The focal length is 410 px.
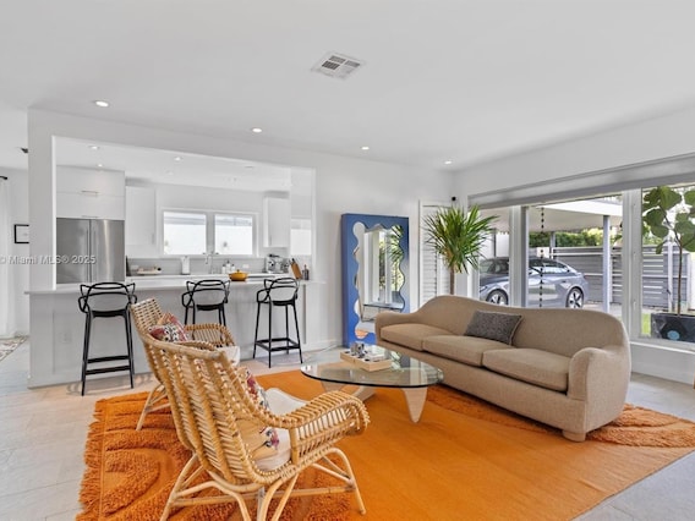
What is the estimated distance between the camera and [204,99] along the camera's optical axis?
3.60m

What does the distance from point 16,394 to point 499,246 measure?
610 centimetres

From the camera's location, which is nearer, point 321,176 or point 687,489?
point 687,489

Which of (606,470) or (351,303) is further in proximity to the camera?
(351,303)

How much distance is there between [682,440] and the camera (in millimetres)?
2845

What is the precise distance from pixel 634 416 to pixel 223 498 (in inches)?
122

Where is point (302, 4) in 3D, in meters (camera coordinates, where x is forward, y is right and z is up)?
(2.27, -0.25, 1.43)

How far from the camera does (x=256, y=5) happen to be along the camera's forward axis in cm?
228

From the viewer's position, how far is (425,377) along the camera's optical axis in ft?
9.69

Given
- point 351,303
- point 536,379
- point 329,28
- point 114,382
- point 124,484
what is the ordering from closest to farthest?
point 124,484 < point 329,28 < point 536,379 < point 114,382 < point 351,303

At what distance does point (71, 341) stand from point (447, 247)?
4558mm

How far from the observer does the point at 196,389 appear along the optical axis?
1547 millimetres

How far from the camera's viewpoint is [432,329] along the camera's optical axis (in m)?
4.51

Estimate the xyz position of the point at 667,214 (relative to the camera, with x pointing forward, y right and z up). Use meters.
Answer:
(4.45, 3.35, 0.48)

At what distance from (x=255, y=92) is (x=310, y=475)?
116 inches

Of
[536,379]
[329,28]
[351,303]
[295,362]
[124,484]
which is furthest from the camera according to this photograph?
[351,303]

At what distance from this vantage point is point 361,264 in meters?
5.81

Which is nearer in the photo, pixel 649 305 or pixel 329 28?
pixel 329 28

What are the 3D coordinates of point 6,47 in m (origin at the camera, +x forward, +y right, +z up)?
(2.65, -2.29, 1.43)

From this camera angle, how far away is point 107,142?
4.12 m

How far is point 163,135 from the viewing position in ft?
14.6

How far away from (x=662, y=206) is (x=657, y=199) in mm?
79

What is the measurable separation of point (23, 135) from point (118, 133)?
140 cm
